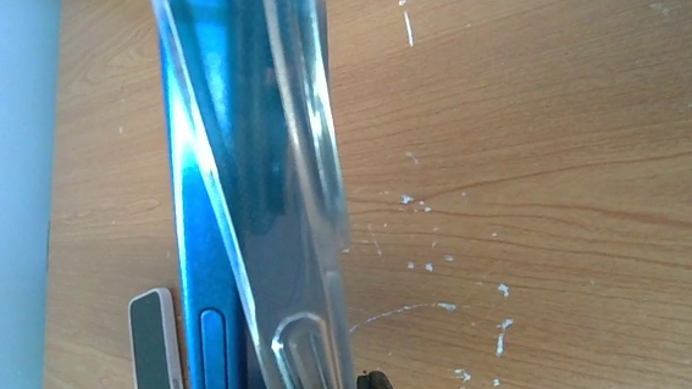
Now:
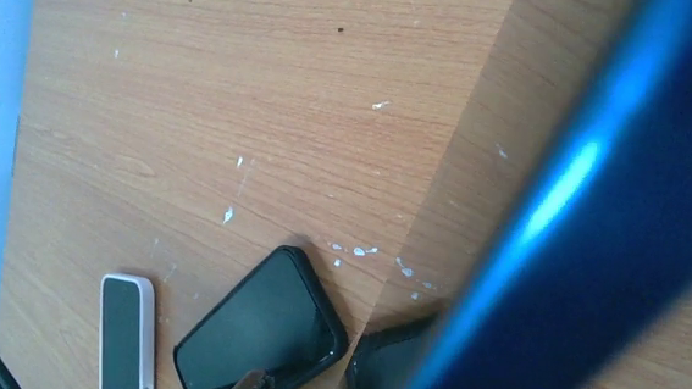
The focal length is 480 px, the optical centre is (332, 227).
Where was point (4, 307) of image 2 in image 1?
[47, 387]
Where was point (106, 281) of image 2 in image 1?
[132, 304]
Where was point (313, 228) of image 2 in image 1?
hidden
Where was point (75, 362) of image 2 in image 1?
out of view
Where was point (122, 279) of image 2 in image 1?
[145, 295]
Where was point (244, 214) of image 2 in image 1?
hidden
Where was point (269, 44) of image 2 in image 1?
hidden
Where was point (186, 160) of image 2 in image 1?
hidden
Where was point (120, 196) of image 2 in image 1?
[135, 235]
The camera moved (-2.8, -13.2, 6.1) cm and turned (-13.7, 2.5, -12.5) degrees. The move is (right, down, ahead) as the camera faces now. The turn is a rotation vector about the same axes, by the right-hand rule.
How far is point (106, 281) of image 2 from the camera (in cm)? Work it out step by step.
In image 1: (132, 304)
Lens distortion: small
Corrected for the turn = (132, 304) rotated by (13.7, -2.5, 12.5) degrees = (107, 141)
Shift in y = 141 - 281 = -140 px
Pixels from centre = 141 - 227 = -86 px
Depth = (focal length * move down - pixels from centre * move ahead) / shift = (480 * (-13.2) - (-86) * 6.1) / (-140) = (-6336 - (-524.6)) / (-140) = -5811.4 / (-140) = 41.5 cm
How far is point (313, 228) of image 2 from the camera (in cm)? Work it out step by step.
In image 1: hidden, so can't triangulate
Depth by eye ≈ 28.5 cm
